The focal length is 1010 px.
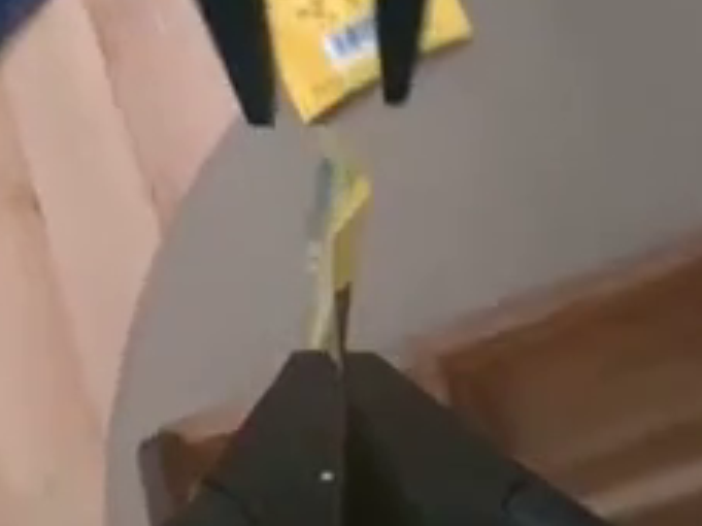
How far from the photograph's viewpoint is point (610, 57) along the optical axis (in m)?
0.319

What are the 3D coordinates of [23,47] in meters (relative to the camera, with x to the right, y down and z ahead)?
(-0.138, -0.090, 0.405)

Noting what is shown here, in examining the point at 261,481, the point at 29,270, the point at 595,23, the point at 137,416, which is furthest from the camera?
the point at 29,270

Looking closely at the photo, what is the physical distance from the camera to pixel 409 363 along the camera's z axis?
26.9 cm

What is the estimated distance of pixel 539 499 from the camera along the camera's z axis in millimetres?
74

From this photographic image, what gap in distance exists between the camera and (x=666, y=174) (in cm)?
30.5

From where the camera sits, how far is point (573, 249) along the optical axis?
31.0 cm

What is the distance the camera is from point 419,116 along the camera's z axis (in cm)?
33.7

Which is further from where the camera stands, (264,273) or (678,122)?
(264,273)

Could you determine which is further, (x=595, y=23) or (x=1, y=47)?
(x=1, y=47)

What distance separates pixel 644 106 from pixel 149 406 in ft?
0.621

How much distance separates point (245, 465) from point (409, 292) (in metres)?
0.250

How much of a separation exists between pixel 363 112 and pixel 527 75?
5.6 centimetres

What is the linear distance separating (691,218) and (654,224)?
0.010 metres

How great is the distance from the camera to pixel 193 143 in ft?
1.199

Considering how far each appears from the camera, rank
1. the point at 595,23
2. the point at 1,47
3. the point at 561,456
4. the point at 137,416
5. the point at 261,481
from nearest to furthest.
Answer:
the point at 261,481
the point at 561,456
the point at 595,23
the point at 137,416
the point at 1,47

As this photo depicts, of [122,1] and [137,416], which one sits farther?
[122,1]

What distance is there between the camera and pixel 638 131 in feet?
1.021

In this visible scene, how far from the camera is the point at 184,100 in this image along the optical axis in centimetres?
37.1

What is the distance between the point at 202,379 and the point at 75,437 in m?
0.055

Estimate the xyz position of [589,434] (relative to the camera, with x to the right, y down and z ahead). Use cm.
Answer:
(6.5, 4.8, 29.0)

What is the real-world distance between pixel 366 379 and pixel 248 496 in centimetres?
3.0

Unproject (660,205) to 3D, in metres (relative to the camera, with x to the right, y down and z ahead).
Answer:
(0.090, -0.017, 0.304)
